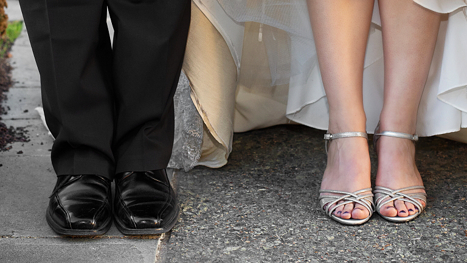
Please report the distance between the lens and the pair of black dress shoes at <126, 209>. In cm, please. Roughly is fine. 131 cm
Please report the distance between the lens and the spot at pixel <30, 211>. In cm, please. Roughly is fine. 138 cm
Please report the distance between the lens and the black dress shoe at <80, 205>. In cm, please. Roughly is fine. 130 cm
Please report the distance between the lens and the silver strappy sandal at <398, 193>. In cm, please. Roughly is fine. 138 cm
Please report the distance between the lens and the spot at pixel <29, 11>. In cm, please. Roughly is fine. 129 cm
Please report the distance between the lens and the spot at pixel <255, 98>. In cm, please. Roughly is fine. 164 cm
